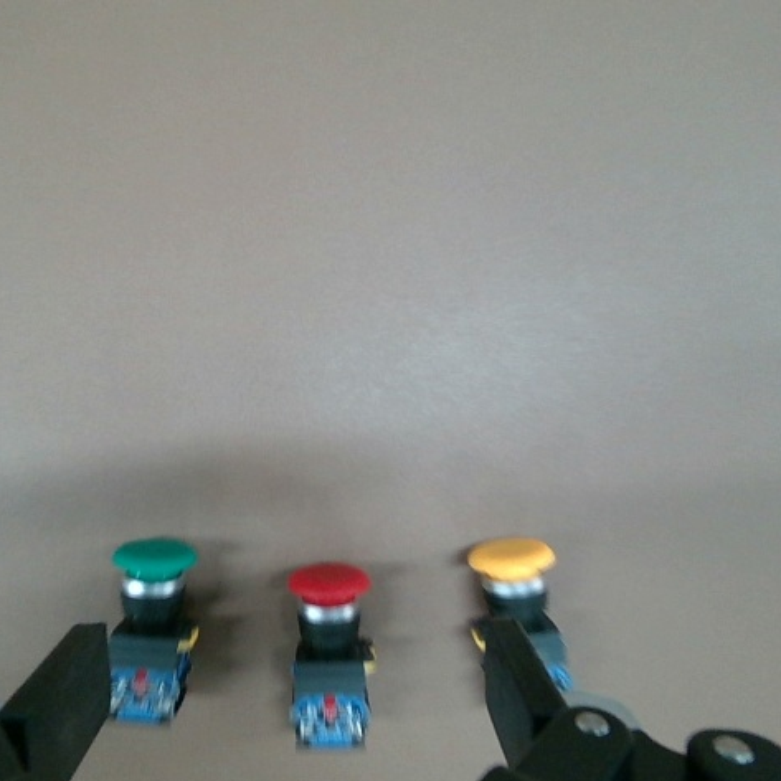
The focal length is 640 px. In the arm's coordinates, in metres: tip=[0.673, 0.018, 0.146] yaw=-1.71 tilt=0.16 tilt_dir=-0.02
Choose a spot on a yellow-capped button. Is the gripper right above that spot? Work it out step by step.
Yellow-capped button: at (512, 560)
Going straight down, the gripper lands at: (321, 533)
Offset right in the image: about 0.087 m
Offset up in the image: about -0.009 m
Image right, in the arm's axes = (cos(yaw), sin(yaw)) = (cos(-1.71), sin(-1.71)) = (-0.139, -0.990)
Image up, in the arm's axes = (-sin(yaw), cos(yaw)) = (0.990, -0.139)
Move = offset right * image right + offset up * image up = 0.087 * (-0.139, -0.990) + (-0.009) * (0.990, -0.139) = (-0.021, -0.085) m
Target = tip + move = (0.673, 0.018) + (-0.021, -0.085) = (0.652, -0.067) m
Distance to move = sqrt((-0.021)^2 + (-0.085)^2) = 0.088 m
Lined up (within 0.02 m)? 0.088 >= 0.02, so no
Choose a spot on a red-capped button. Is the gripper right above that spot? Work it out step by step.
Red-capped button: at (326, 585)
Going straight down, the gripper lands at: (321, 533)
Offset right in the image: about 0.003 m
Offset up in the image: about -0.020 m
Image right, in the arm's axes = (cos(yaw), sin(yaw)) = (cos(-1.71), sin(-1.71)) = (-0.139, -0.990)
Image up, in the arm's axes = (-sin(yaw), cos(yaw)) = (0.990, -0.139)
Move = offset right * image right + offset up * image up = 0.003 * (-0.139, -0.990) + (-0.020) * (0.990, -0.139) = (-0.020, 0.000) m
Target = tip + move = (0.673, 0.018) + (-0.020, 0.000) = (0.653, 0.018) m
Distance to move = sqrt((-0.020)^2 + 0.000^2) = 0.02000 m
Lined up (within 0.02 m)? 0.02000 >= 0.02, so no
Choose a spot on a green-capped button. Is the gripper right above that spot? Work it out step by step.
Green-capped button: at (146, 560)
Going straight down, the gripper lands at: (321, 533)
Offset right in the image: about -0.078 m
Offset up in the image: about -0.007 m
Image right, in the arm's axes = (cos(yaw), sin(yaw)) = (cos(-1.71), sin(-1.71)) = (-0.139, -0.990)
Image up, in the arm's axes = (-sin(yaw), cos(yaw)) = (0.990, -0.139)
Move = offset right * image right + offset up * image up = -0.078 * (-0.139, -0.990) + (-0.007) * (0.990, -0.139) = (0.004, 0.078) m
Target = tip + move = (0.673, 0.018) + (0.004, 0.078) = (0.677, 0.096) m
Distance to move = sqrt(0.004^2 + 0.078^2) = 0.078 m
Lined up (within 0.02 m)? 0.078 >= 0.02, so no
